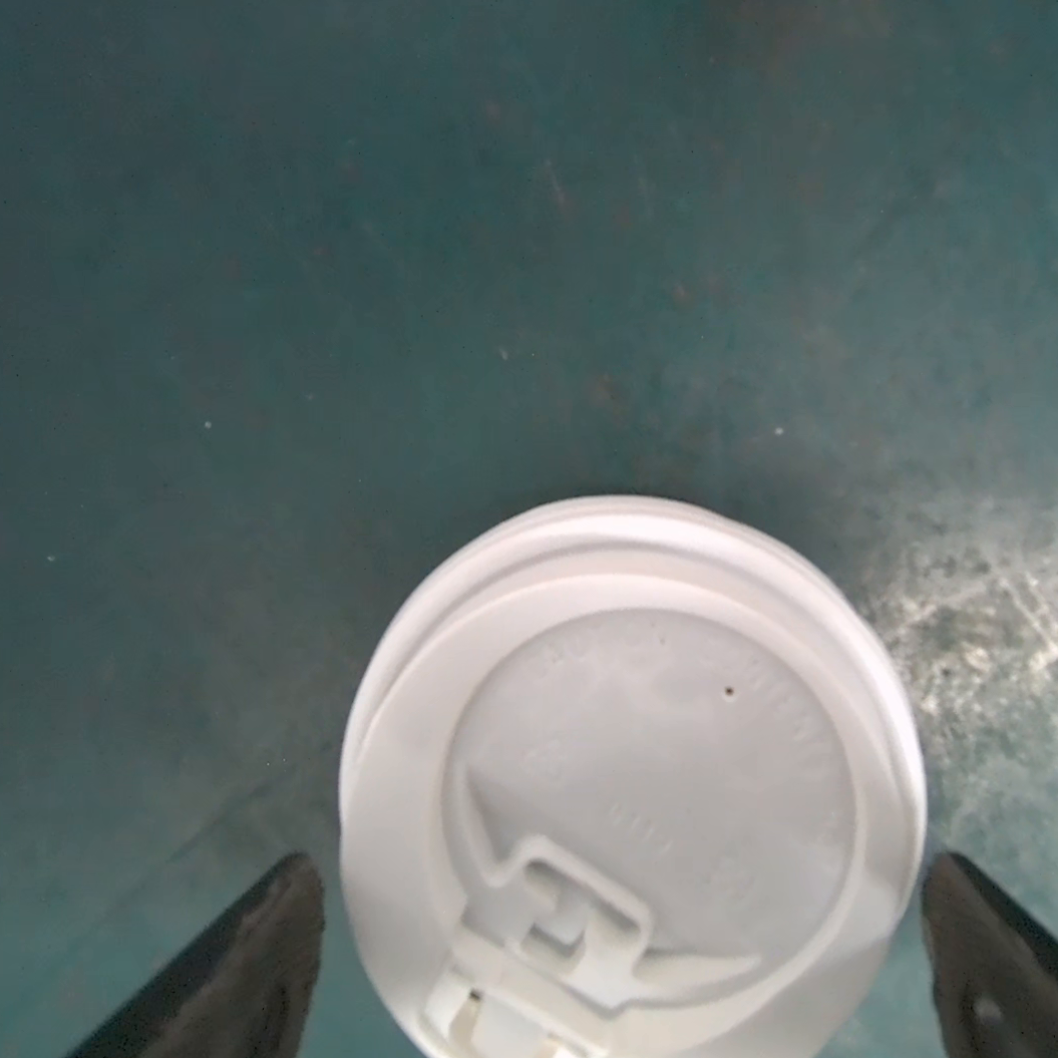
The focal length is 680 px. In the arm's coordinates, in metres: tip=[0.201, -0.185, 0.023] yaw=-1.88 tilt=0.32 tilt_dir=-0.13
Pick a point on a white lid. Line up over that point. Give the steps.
White lid: pixel (632, 762)
Spot straight below the gripper: (621, 908)
Offset right in the picture ≈ 0.001 m
Offset up in the picture ≈ 0.022 m
Picture right, in the arm's axes = (cos(yaw), sin(yaw)) = (cos(-1.88), sin(-1.88)) = (-0.304, -0.953)
Picture up, in the arm's axes = (-sin(yaw), cos(yaw)) = (0.953, -0.304)
Move = offset right · picture right + offset up · picture up = 0.001 · (-0.304, -0.953) + 0.022 · (0.953, -0.304) = (0.021, -0.008) m
New position = tip + move = (0.201, -0.185) + (0.021, -0.008) = (0.222, -0.193) m
Length of the move = √(0.021² + (-0.008)²) = 0.022 m
Lined up already (within 0.02 m)? 0.022 ≥ 0.02, so no
